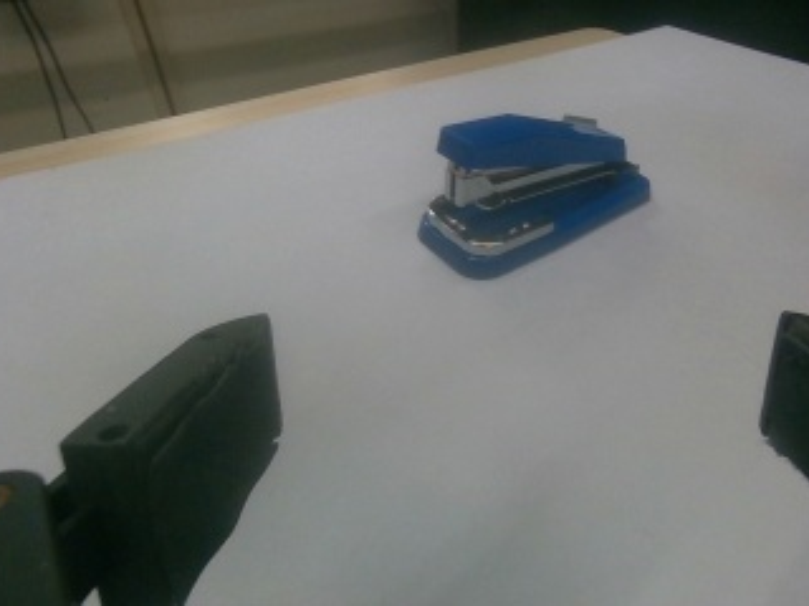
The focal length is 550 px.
Before I do anything, I need to know how wide the blue stapler near (542, 180) is. -> 7.0 cm
The blue stapler near (542, 180) length? -> 11.2 cm
What depth would a depth sensor at the camera report for the blue stapler near (542, 180)? -> 28.0 cm
